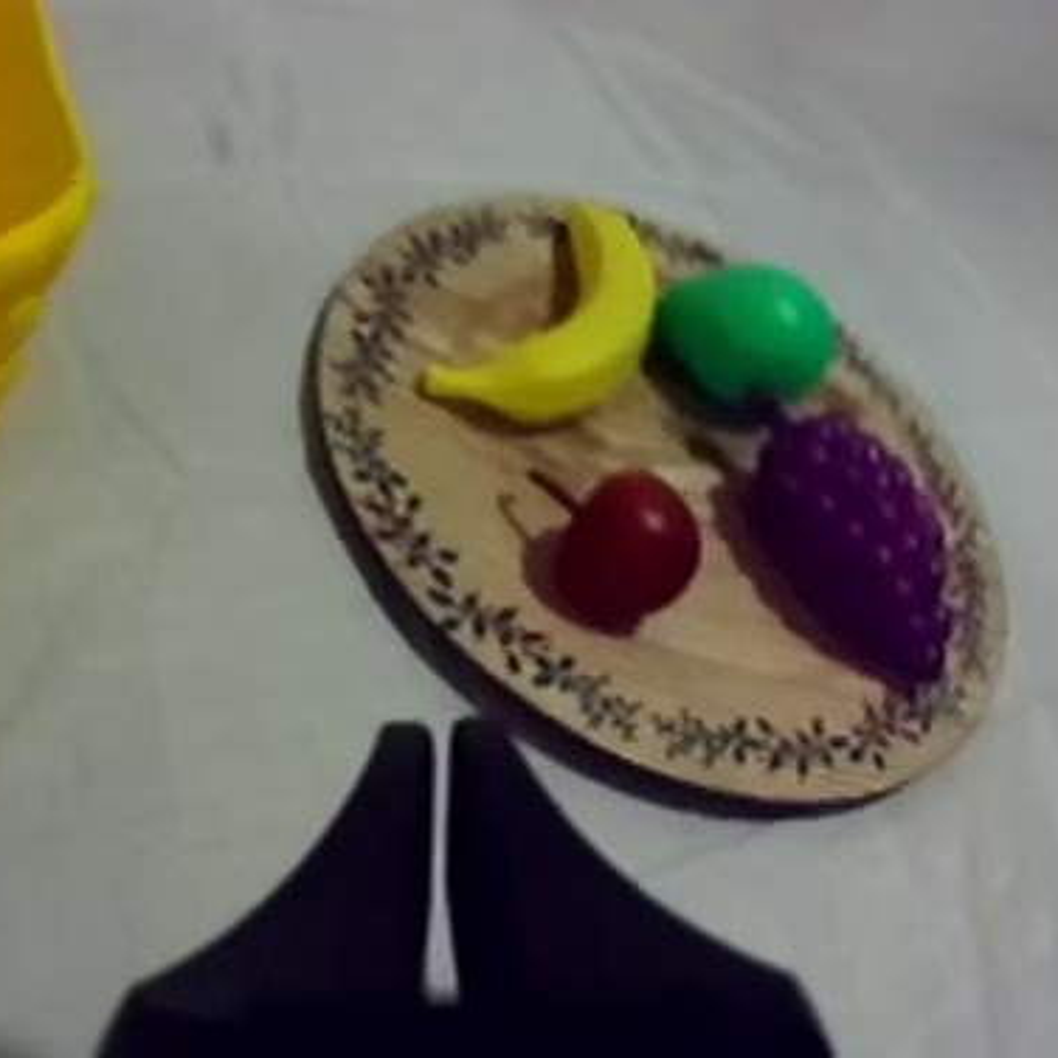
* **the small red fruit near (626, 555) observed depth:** 0.353 m
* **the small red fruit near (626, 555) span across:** 0.051 m
